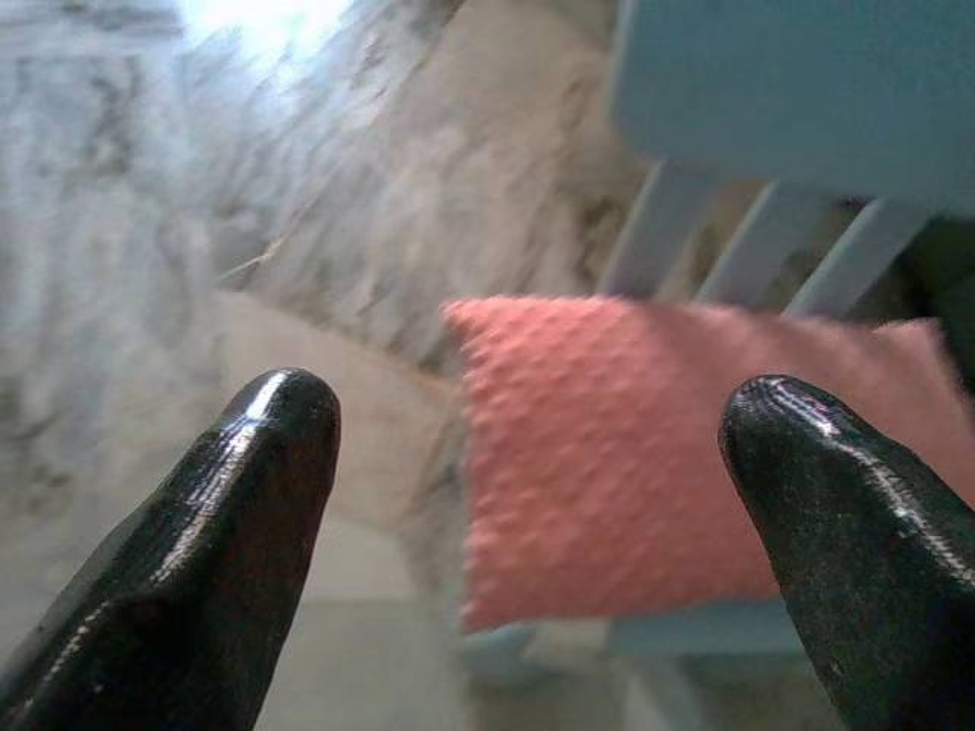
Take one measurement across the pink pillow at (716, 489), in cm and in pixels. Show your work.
True span ≈ 21.5 cm
Edge pixels: (705, 308), (724, 598)
Apparent span = √((724 − 705)² + (598 − 308)²) = 291 px
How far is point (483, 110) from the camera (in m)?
1.06
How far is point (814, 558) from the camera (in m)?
0.08
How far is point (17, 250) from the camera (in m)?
0.78
